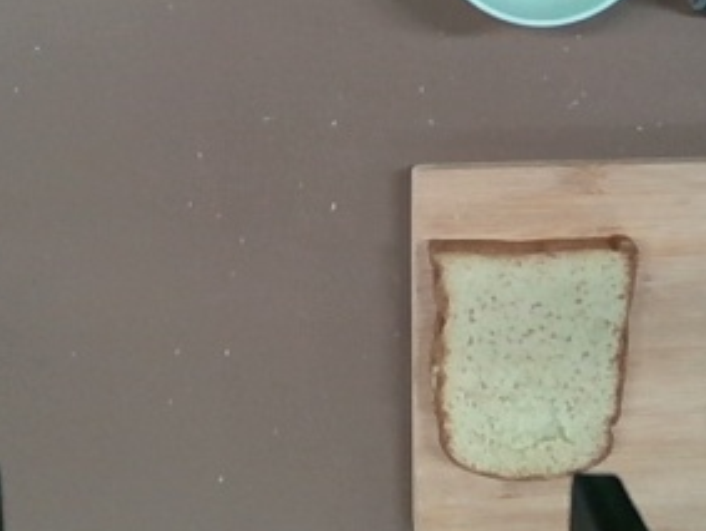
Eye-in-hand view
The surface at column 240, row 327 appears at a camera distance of 57.8 centimetres.
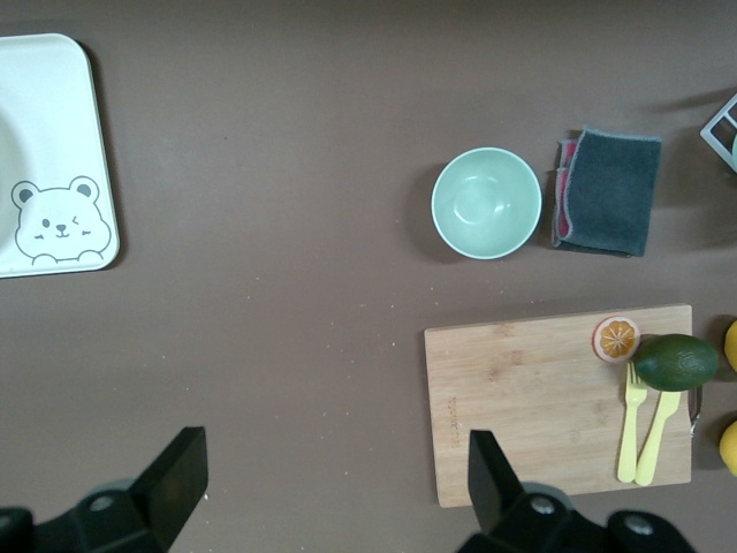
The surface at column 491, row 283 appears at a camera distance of 55.0 centimetres.
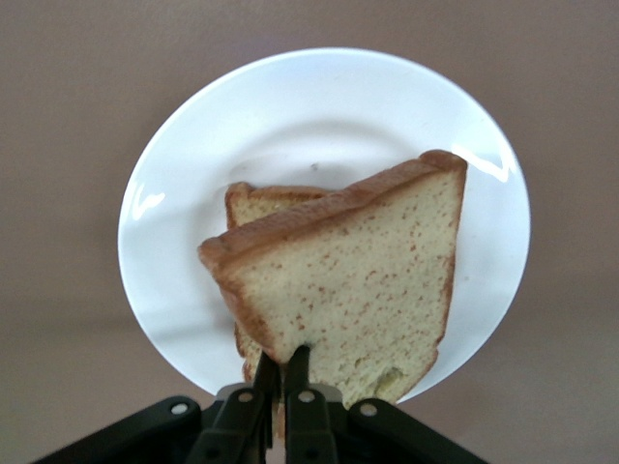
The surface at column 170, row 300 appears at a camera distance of 21.7 centimetres.
